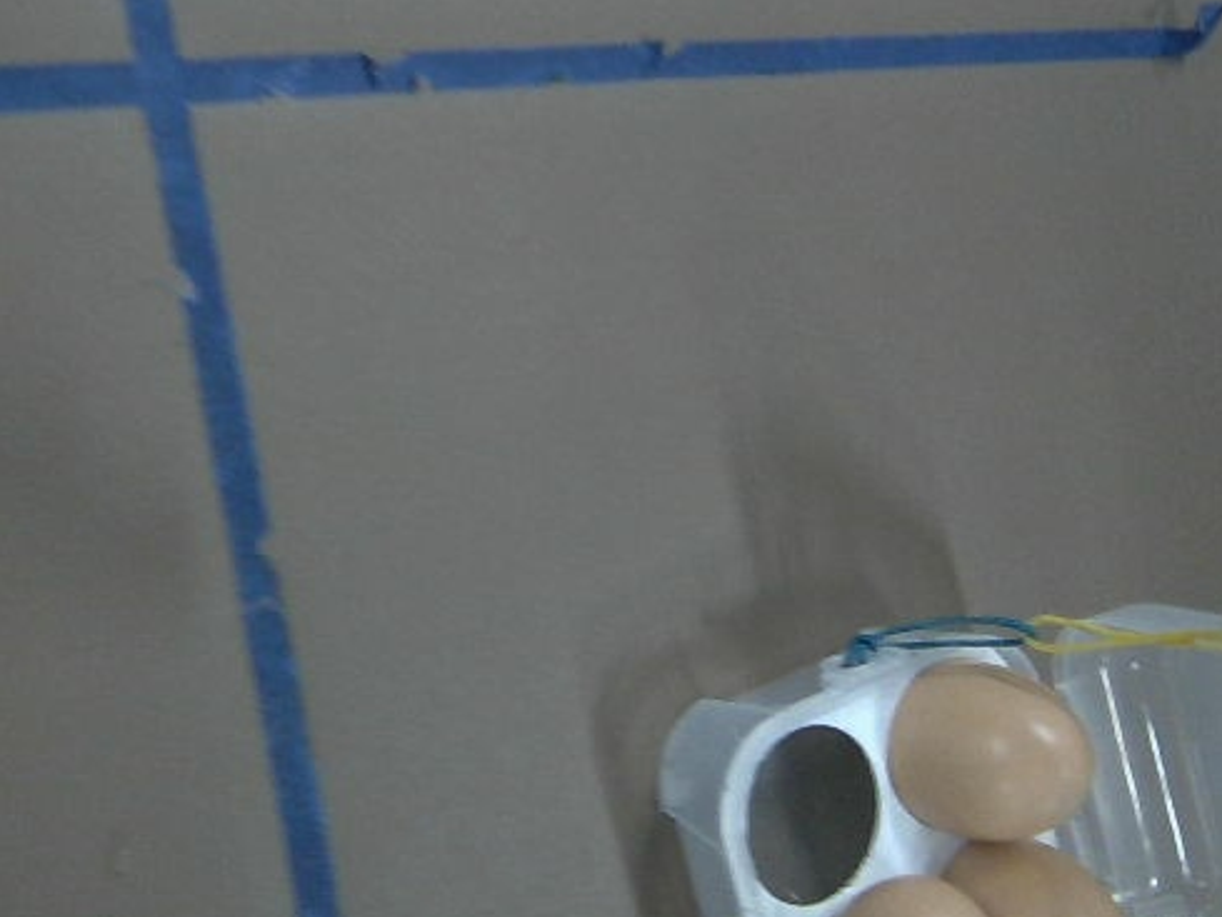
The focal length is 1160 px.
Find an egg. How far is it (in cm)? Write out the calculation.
Pixel: (990, 750)
Edges: (983, 837), (999, 668)
Size in the image = √((999 − 983)² + (837 − 668)²) = 170 px
Real size ≈ 4.0 cm
Depth = focal length × real size / size in the image = 1160 × 4.0 / 170 = 27.3 cm
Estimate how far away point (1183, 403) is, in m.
0.386
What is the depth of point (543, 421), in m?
0.289
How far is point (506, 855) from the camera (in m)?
0.277
